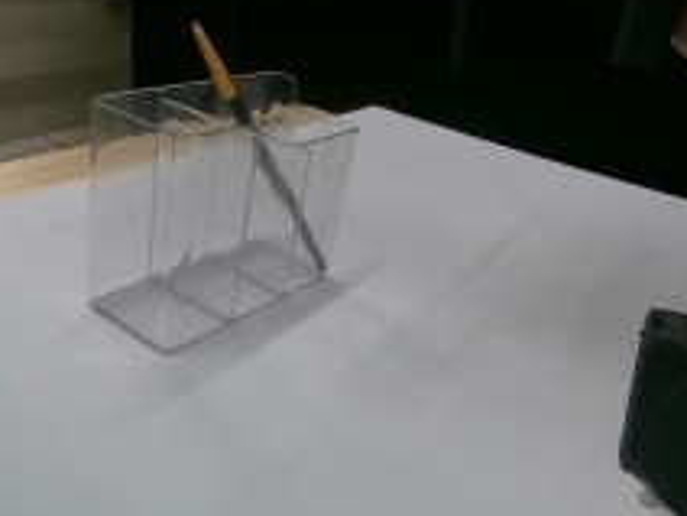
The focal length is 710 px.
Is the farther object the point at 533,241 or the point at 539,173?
the point at 539,173

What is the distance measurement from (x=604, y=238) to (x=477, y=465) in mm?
289

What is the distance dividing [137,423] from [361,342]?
0.404 feet

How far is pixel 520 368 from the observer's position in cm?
35.3

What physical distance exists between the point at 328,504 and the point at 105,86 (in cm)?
191.0

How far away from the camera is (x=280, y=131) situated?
303 millimetres

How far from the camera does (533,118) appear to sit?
1310 mm

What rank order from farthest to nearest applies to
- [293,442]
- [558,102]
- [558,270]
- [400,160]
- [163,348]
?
[558,102] > [400,160] > [558,270] > [163,348] > [293,442]

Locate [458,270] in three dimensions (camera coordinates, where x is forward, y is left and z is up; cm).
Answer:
(43.7, -6.6, -0.8)

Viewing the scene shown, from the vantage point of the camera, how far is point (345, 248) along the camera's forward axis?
436mm

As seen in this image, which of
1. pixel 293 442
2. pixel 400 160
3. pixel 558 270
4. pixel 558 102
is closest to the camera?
pixel 293 442

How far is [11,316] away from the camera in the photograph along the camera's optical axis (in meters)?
0.30

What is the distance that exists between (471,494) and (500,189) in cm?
35.5

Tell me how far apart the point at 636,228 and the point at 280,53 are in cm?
114.8

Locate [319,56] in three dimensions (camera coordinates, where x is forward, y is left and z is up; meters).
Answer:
(1.515, 0.057, 0.422)

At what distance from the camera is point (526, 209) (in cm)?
55.3

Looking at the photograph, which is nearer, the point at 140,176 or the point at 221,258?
the point at 140,176

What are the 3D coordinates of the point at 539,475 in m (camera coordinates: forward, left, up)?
(0.284, -0.074, -0.084)

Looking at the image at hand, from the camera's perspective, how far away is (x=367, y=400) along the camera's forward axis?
0.30m

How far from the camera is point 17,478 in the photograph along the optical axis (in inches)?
8.73

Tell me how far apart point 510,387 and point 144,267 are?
17.4 centimetres

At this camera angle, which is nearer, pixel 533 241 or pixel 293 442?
pixel 293 442

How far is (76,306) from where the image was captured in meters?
0.32
